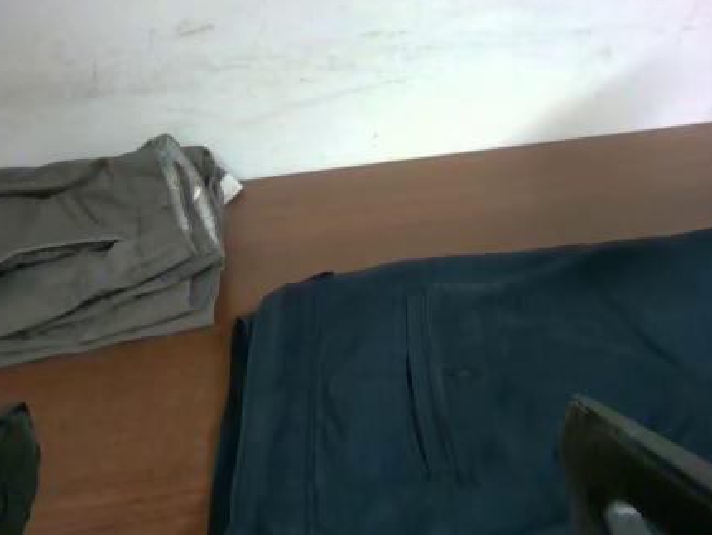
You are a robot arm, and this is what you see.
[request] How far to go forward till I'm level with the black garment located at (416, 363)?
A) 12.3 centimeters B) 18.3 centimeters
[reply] B
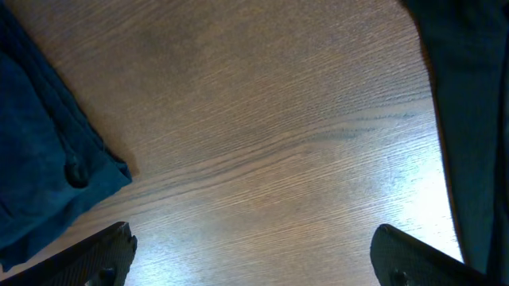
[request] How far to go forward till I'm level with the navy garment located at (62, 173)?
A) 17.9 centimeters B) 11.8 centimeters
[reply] A
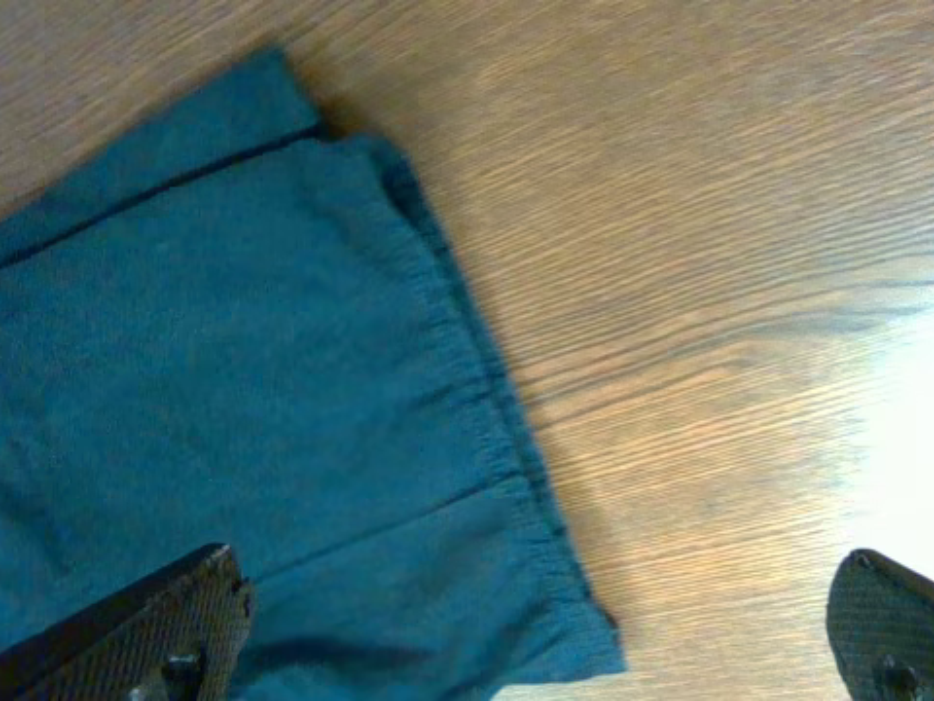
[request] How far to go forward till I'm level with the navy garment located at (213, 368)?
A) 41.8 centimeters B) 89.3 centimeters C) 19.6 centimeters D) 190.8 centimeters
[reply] C
